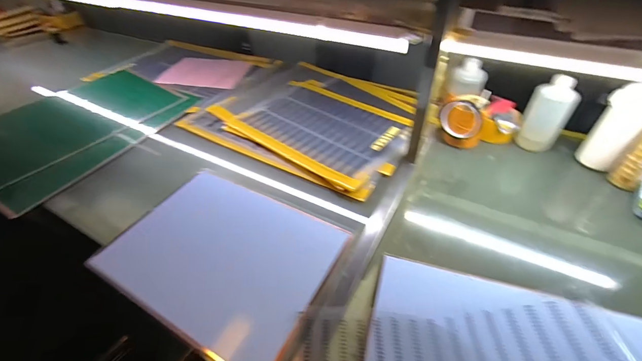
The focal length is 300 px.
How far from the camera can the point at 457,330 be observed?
1.393 ft

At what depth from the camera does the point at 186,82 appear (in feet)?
3.488

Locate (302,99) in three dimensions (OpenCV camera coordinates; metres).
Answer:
(-0.055, -0.248, 0.915)

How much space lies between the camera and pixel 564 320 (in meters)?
0.377

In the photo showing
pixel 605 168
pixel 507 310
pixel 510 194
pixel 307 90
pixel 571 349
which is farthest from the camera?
pixel 307 90

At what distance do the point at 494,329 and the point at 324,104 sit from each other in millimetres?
693

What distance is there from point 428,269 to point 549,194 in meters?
0.474

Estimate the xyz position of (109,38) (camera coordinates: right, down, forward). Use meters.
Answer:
(-1.131, -0.759, 1.607)

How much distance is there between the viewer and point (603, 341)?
13.37 inches

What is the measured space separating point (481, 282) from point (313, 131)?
1.690 ft

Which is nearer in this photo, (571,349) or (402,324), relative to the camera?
(571,349)

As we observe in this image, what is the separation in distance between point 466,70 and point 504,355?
60.1cm

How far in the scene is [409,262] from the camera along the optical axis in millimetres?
527

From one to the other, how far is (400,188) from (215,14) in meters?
1.017

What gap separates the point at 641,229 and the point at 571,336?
417 mm

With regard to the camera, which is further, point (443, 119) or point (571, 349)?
point (443, 119)

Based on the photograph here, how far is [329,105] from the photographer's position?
2.927ft

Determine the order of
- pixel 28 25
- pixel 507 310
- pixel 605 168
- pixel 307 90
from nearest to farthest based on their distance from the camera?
pixel 507 310, pixel 605 168, pixel 307 90, pixel 28 25

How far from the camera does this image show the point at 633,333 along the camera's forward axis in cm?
44.0

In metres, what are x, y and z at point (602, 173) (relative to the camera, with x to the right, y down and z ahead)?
(0.619, -0.016, 0.660)

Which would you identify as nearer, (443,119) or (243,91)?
(443,119)

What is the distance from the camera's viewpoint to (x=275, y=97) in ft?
3.006

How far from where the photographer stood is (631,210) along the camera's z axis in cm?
60.9
